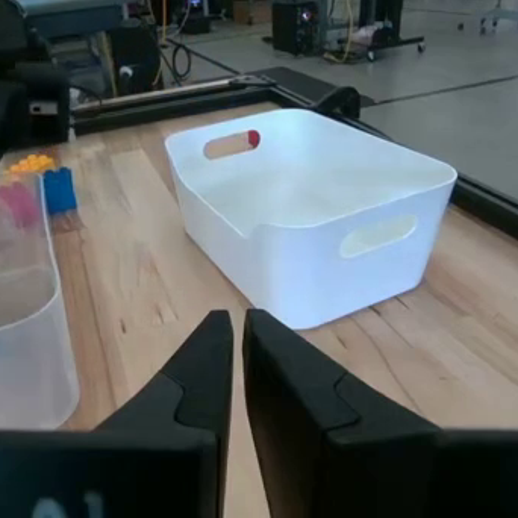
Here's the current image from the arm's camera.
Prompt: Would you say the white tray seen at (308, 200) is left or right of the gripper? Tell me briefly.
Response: Relative to my fingers, the white tray seen at (308, 200) is on my right.

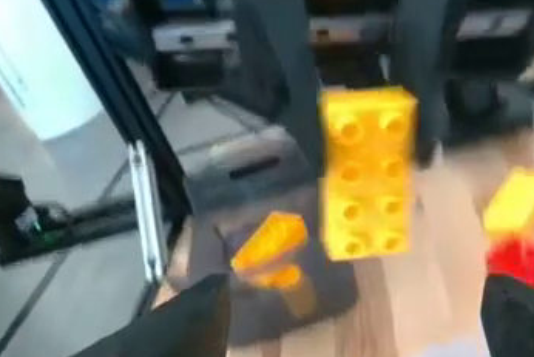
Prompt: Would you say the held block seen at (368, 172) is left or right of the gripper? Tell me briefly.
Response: Relative to my fingers, the held block seen at (368, 172) is on my right.

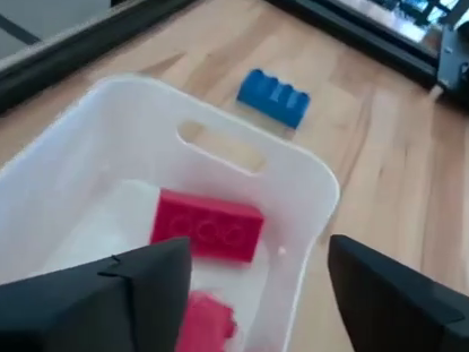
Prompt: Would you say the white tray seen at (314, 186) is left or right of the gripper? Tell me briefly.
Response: Relative to my fingers, the white tray seen at (314, 186) is on my right.

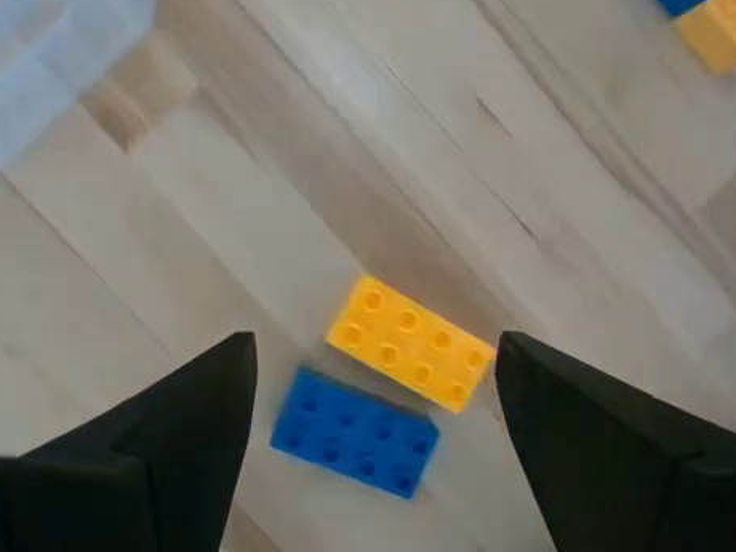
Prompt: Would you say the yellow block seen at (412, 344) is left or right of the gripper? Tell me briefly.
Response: Relative to my fingers, the yellow block seen at (412, 344) is on my right.

